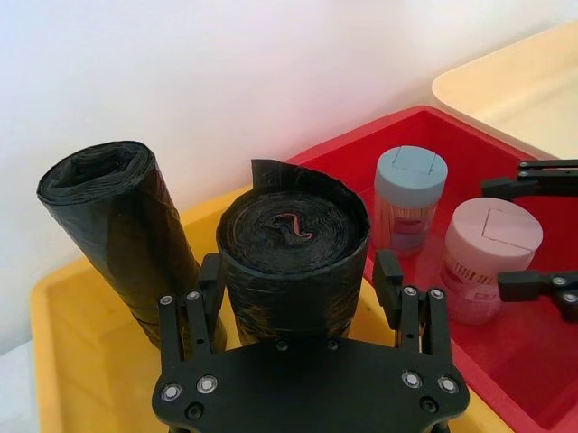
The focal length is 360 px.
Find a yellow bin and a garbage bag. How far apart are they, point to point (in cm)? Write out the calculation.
Yellow bin: pixel (54, 310), depth ≈ 21.9 cm
Garbage bag: pixel (292, 244), depth ≈ 10.8 cm
Difference across the image ≈ 15.5 cm
Depth difference = 21.9 − 10.8 = 11.1 cm
Distance = √(difference across the image² + depth difference²) = √(15.5² + 11.1²) = 19.1 cm
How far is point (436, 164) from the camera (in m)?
0.252
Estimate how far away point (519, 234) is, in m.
0.204
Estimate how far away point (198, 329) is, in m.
0.132
